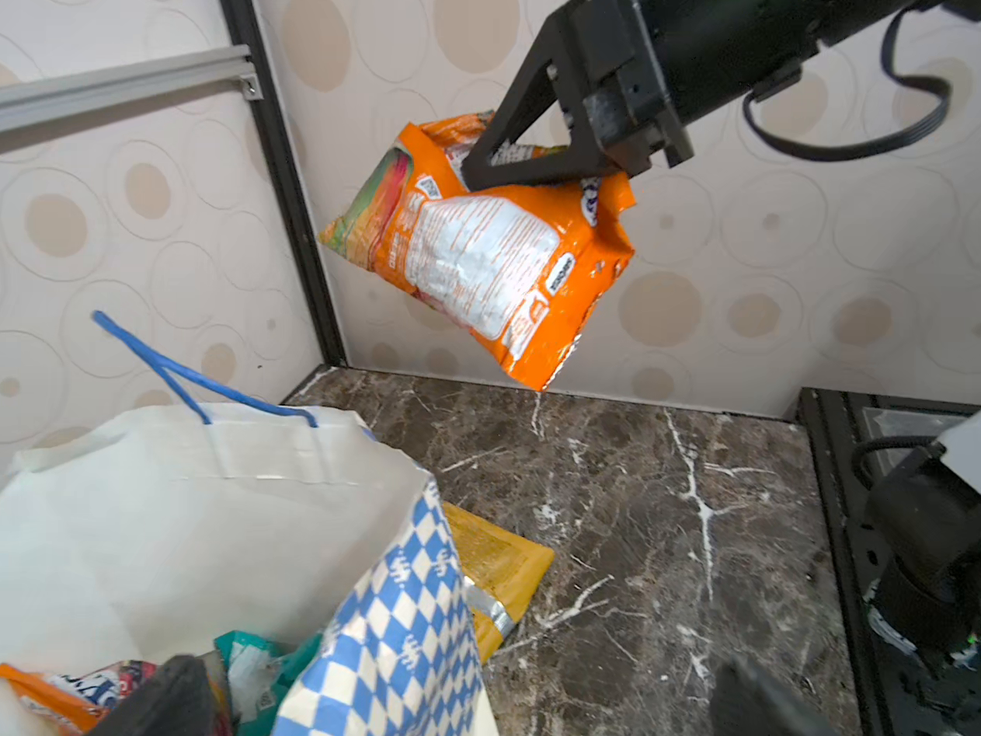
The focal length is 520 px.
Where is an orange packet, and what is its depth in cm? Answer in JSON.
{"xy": [512, 257], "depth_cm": 22.3}
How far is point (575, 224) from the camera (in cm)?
23.7
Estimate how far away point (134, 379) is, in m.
0.63
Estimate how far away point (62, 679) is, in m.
0.31
